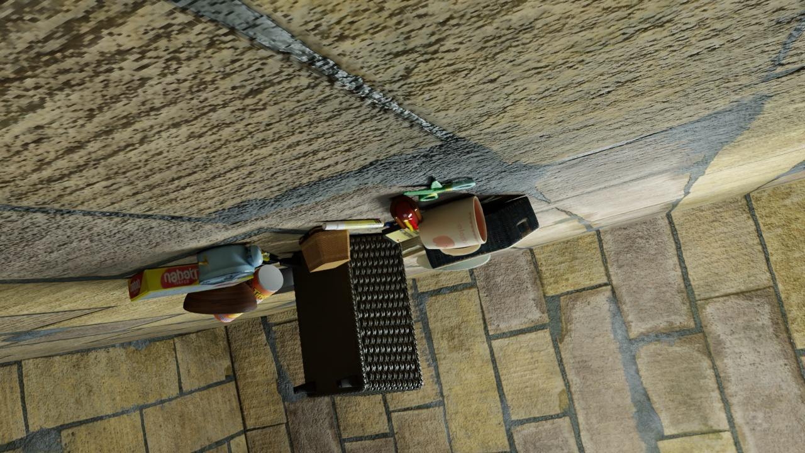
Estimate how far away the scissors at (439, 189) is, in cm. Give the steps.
Edges: (403, 194), (475, 183)
Physical size parallel to the image plane ~ 10.5 cm
Size in the image = sqrt((475 - 403)**2 + (194 - 183)**2) = 73 px
Focal length ~ 580 px
Depth = focal length * physical size / size in the image = 580 * 10.5 / 73 = 83.4 cm
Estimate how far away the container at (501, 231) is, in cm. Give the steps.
Edges: (424, 250), (535, 213)
Physical size parallel to the image plane ~ 22.7 cm
Size in the image = sqrt((535 - 424)**2 + (250 - 213)**2) = 117 px
Depth = focal length * physical size / size in the image = 580 * 22.7 / 117 = 112.5 cm
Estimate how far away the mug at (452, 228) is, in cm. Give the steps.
Edges: (419, 236), (484, 218)
Physical size parallel to the image plane ~ 11.8 cm
Size in the image = sqrt((484 - 419)**2 + (236 - 218)**2) = 67 px
Depth = focal length * physical size / size in the image = 580 * 11.8 / 67 = 102.1 cm
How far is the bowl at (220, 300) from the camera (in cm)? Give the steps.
Edges: (184, 309), (255, 295)
Physical size parallel to the image plane ~ 15.0 cm
Size in the image = sqrt((255 - 184)**2 + (309 - 295)**2) = 72 px
Depth = focal length * physical size / size in the image = 580 * 15.0 / 72 = 120.8 cm
